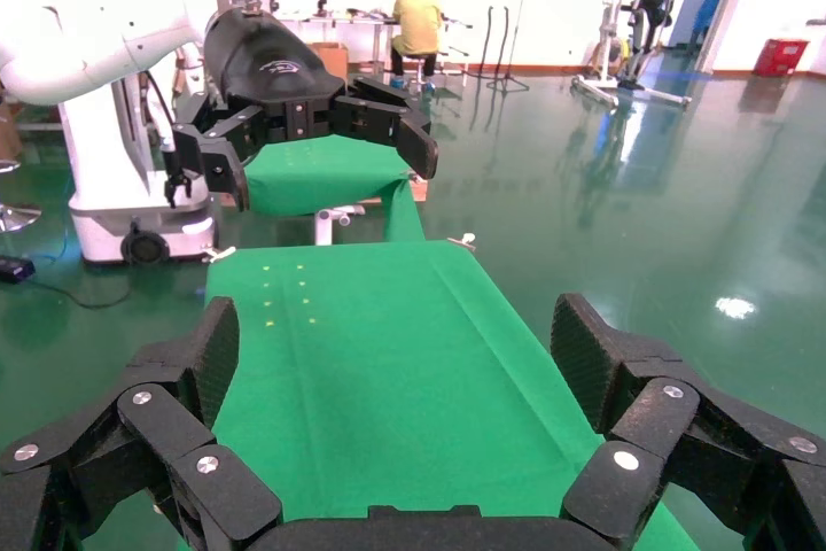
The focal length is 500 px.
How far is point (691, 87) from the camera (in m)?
4.797
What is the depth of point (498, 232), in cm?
250.8
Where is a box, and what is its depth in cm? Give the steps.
Pixel: (781, 54)
Endpoints: (763, 49), (797, 65)
Apparent span = √((797 - 763)² + (65 - 49)²) = 38 px
Actual span ≈ 40.5 cm
Distance = focal length · actual span / apparent span = 500 · 40.5 / 38 = 532.9 cm
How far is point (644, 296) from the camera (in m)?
2.059
